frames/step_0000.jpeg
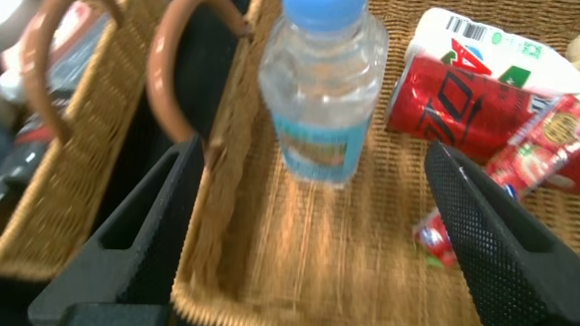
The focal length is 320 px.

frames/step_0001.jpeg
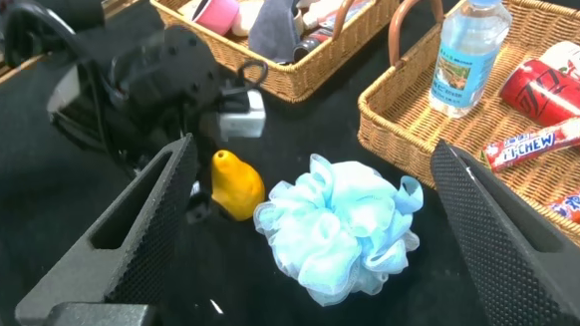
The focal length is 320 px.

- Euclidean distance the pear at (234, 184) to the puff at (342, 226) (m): 0.14
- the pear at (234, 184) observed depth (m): 0.37
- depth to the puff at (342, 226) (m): 0.28
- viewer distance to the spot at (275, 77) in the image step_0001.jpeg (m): 0.49
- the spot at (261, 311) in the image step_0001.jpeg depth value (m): 0.34
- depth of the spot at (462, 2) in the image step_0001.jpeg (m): 0.34
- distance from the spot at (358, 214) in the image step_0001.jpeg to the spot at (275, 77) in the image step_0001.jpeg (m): 0.28
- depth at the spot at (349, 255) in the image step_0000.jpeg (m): 0.24
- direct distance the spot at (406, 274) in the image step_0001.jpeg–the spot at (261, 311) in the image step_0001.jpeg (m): 0.16
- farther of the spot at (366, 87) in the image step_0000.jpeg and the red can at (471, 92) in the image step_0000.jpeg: red can at (471, 92) in the image step_0000.jpeg
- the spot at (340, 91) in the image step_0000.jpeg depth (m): 0.14
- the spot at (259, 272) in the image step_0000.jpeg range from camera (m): 0.24
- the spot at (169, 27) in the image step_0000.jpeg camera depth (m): 0.17
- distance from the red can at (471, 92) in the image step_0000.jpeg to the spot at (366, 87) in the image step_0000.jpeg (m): 0.12
